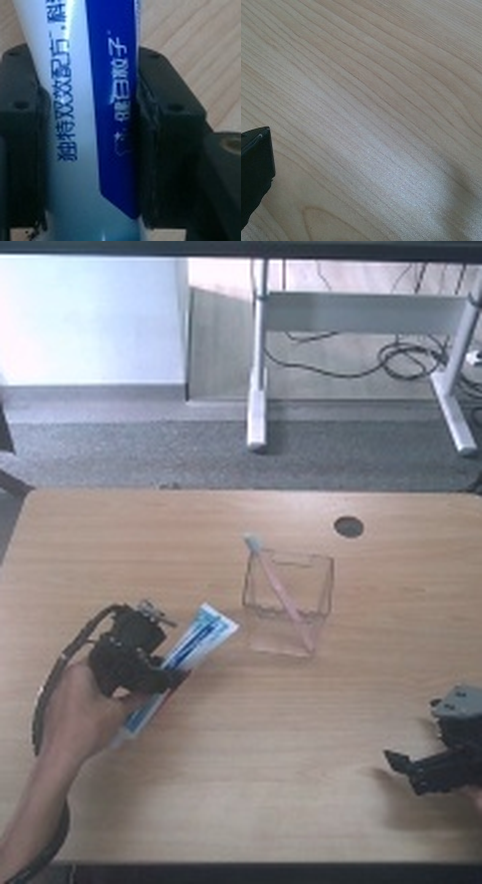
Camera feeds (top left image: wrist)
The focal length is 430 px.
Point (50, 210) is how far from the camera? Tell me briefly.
Roughly 9.1 centimeters.

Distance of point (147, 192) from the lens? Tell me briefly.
Looks like 9.0 centimeters.

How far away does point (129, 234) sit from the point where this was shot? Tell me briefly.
Approximately 9.2 centimeters.

